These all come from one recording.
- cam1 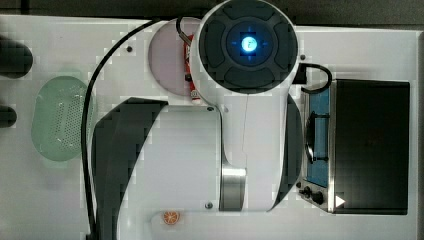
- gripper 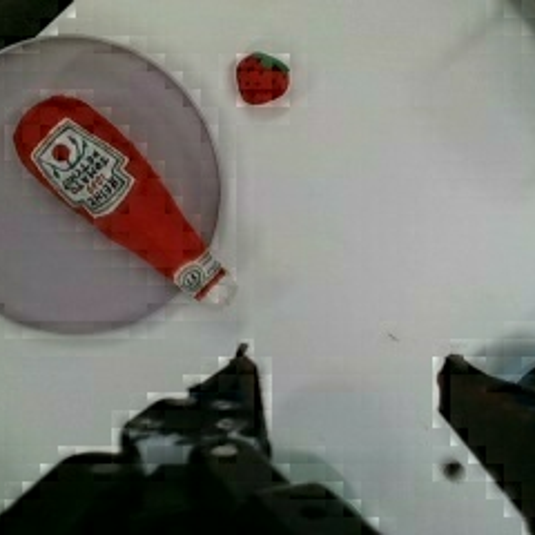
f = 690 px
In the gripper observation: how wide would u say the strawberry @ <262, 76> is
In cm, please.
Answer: 4.2 cm or so.
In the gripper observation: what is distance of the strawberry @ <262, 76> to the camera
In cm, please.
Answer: Looks like 56.5 cm.
